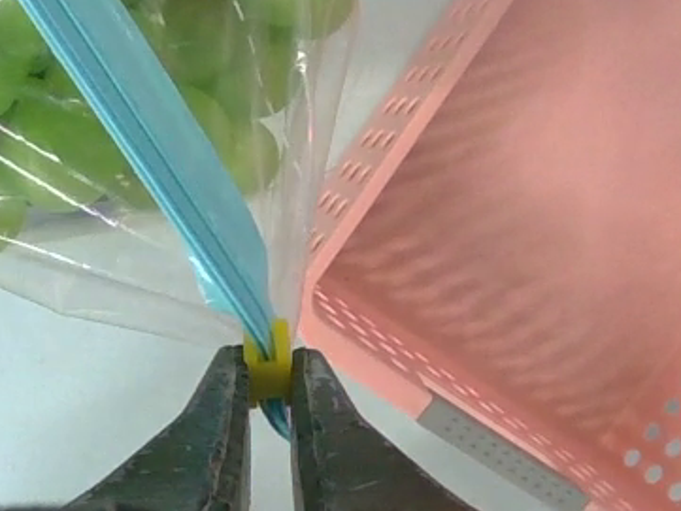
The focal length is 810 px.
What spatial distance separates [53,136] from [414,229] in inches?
9.73

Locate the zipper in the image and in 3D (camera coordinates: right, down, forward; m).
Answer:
(95, 74), at (-0.030, -0.022, 0.098)

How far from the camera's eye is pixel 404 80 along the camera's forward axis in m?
0.34

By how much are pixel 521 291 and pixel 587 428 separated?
0.08 metres

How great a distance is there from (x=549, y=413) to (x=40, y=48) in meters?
0.33

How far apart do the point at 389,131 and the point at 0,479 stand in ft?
0.74

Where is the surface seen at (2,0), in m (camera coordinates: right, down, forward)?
(-0.049, -0.037, 0.114)

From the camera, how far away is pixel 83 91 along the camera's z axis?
0.10 meters

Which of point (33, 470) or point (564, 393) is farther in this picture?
point (564, 393)

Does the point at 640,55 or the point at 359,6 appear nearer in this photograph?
the point at 359,6

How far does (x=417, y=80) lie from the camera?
33.8cm

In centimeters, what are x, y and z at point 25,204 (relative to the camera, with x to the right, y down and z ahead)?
(-5.2, -0.8, 13.1)

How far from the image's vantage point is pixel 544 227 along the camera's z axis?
0.38 m

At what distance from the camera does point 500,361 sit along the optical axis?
383 mm

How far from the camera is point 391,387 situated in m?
0.28

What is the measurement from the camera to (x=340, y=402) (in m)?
0.11

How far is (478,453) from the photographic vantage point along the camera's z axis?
300mm

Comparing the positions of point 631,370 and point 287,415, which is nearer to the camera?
point 287,415
